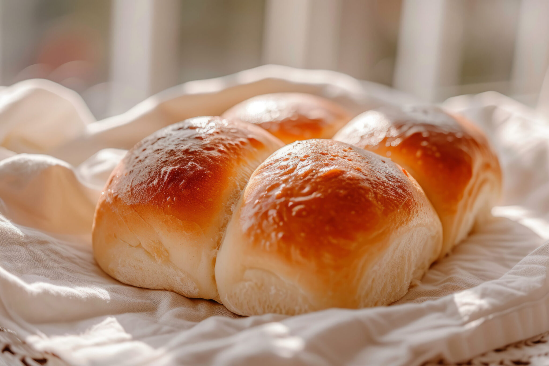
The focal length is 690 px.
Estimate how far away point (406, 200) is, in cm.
25.8
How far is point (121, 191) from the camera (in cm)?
27.7
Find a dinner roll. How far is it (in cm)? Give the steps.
Location: (325, 233)
Endpoints: (216, 259), (431, 205)
Size in pixels = sqrt((431 - 216)^2 + (259 - 205)^2) = 222 px
True size: about 7.9 cm
Distance from the camera = focal length * true size / size in pixels = 690 * 7.9 / 222 = 24.6 cm
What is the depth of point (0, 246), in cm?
26.8
